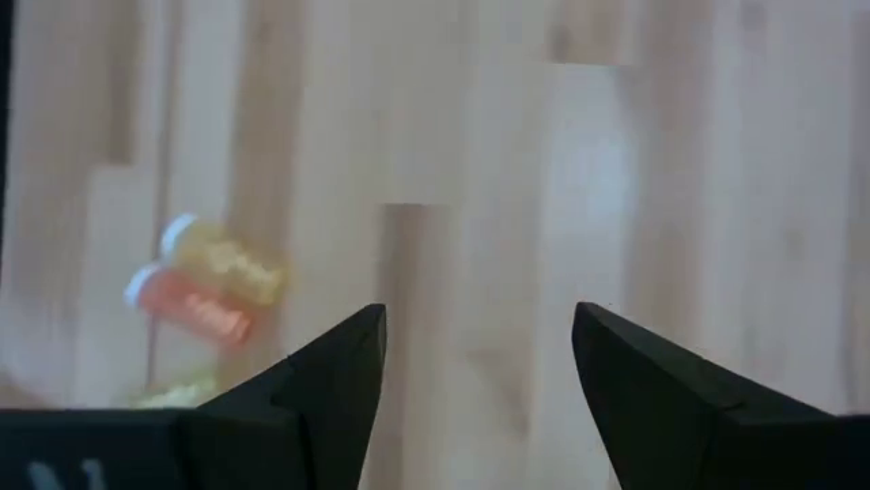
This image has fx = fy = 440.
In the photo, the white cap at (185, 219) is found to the left of the gripper.
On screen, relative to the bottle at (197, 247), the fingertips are lower.
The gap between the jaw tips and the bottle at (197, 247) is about 20.7 cm.
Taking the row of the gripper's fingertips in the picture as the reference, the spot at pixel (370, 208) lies above it.
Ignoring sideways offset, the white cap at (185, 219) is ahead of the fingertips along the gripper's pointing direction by 14.6 cm.
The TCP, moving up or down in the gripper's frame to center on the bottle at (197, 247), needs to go 3.2 cm down.
